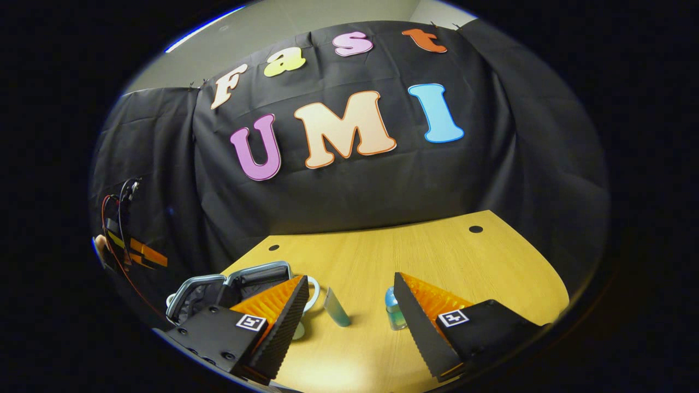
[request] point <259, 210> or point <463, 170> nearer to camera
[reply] Point <463, 170>.
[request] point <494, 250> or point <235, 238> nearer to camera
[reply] Point <494, 250>.
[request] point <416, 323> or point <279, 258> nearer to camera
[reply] Point <416, 323>.
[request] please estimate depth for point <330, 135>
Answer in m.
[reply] Around 0.635 meters.
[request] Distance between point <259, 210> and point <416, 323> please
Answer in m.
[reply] Around 0.865 meters.
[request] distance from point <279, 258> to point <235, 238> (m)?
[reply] Around 0.486 meters.
